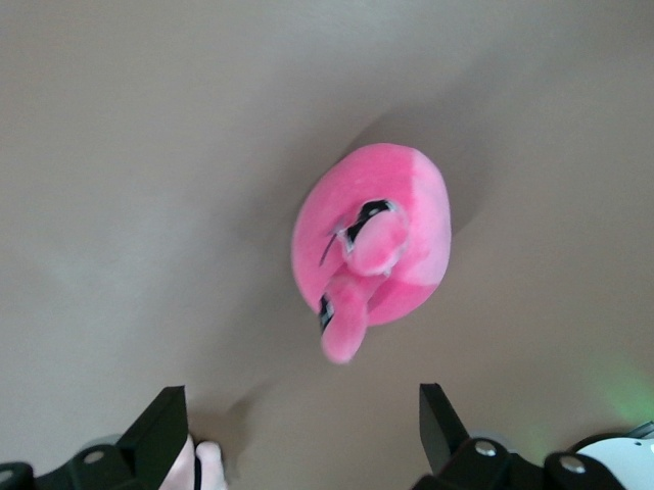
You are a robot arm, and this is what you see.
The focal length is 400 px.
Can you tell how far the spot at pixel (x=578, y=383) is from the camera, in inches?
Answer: 22.2 in
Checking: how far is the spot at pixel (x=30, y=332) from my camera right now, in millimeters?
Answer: 540 mm
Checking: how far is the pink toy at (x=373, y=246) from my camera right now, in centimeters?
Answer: 27.0 cm
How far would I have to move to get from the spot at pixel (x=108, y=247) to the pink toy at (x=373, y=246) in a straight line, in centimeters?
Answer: 36.7 cm
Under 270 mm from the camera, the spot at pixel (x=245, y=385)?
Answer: No
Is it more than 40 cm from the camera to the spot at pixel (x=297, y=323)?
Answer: Yes
